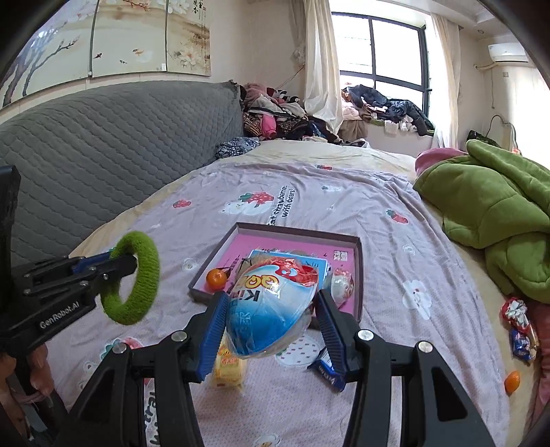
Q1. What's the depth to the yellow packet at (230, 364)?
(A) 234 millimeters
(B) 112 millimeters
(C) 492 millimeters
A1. A

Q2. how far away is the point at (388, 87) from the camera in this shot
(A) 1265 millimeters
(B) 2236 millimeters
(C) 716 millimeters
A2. B

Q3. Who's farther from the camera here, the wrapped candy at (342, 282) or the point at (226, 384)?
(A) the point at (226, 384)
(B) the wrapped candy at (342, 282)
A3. B

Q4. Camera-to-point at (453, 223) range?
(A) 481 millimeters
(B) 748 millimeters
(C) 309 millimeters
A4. A

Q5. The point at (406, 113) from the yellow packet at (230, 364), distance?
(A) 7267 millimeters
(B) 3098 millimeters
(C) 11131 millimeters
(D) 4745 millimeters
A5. B

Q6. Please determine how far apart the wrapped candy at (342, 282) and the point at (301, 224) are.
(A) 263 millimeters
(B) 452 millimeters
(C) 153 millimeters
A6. A

